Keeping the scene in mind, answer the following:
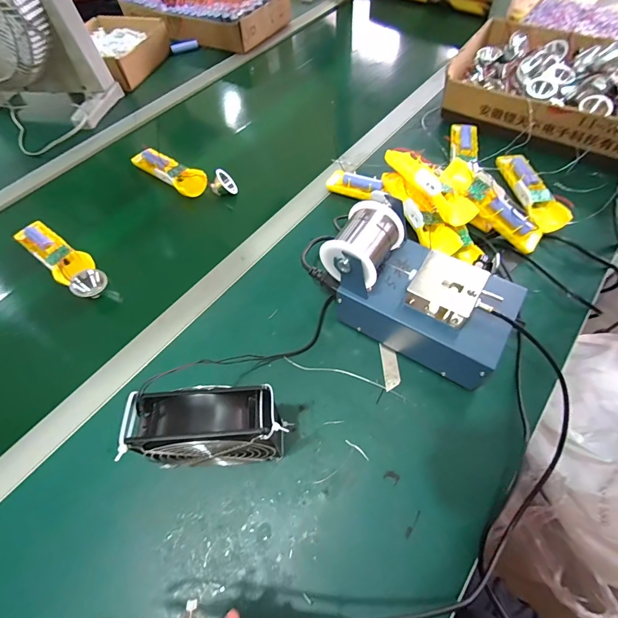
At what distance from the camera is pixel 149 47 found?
0.78m

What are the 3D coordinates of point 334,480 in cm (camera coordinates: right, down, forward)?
(2.7, 17.6, 35.8)

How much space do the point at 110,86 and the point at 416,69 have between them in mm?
850

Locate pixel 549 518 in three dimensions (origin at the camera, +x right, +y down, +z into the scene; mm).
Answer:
(498, 434, 722)

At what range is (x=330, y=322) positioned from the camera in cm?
45.0

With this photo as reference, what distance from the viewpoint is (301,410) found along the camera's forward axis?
0.40 m

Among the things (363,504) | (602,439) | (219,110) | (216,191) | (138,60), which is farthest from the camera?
(219,110)

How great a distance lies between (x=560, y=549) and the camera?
694 millimetres

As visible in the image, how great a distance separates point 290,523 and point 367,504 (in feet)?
0.26

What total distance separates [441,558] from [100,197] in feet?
3.24

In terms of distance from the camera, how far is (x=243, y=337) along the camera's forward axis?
17.34 inches

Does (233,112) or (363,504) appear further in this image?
(233,112)

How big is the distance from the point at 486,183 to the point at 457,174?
41 mm

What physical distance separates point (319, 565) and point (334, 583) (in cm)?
1.9

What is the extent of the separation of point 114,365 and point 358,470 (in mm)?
308

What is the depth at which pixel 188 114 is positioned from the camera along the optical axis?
1.19 metres

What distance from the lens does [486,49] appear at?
66.5cm

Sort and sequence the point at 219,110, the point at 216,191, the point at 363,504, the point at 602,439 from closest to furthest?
the point at 363,504 → the point at 216,191 → the point at 602,439 → the point at 219,110

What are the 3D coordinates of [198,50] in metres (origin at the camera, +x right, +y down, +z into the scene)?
(-0.274, -0.640, 0.860)

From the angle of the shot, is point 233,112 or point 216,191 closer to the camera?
point 216,191

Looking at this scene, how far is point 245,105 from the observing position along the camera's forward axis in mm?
1232

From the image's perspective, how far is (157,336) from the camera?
1.450 ft

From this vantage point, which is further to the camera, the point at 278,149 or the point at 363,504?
the point at 278,149
